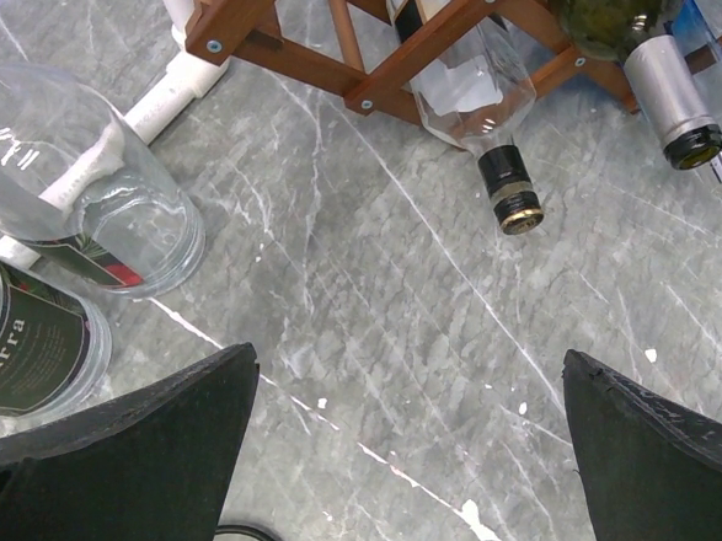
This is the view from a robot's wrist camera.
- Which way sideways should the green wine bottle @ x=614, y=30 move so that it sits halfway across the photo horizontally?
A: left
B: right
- A: left
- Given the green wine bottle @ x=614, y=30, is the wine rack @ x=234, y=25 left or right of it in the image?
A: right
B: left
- B: left
